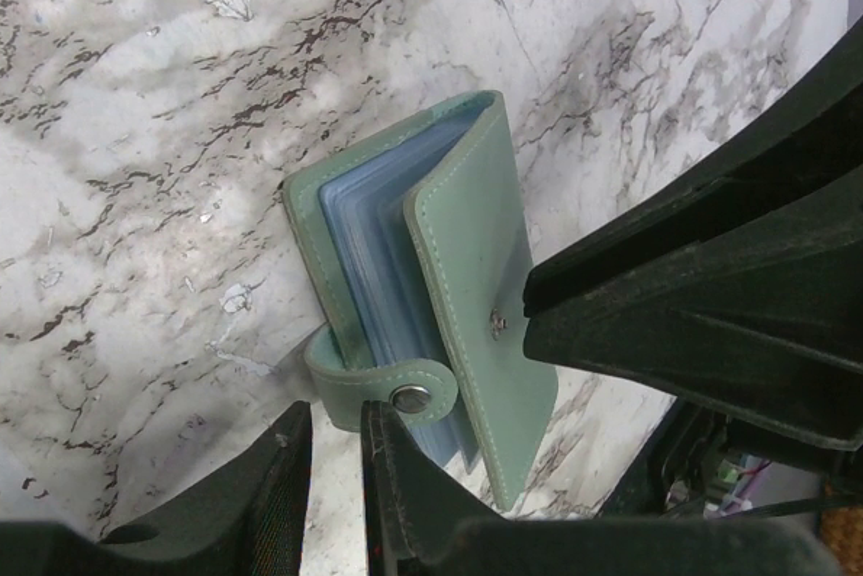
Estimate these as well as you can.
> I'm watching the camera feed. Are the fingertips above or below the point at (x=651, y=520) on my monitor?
Above
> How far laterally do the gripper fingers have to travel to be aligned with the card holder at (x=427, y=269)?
0.022 m to the right
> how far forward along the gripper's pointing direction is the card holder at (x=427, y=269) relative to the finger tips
Approximately 0.026 m
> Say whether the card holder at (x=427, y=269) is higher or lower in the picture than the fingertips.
Higher
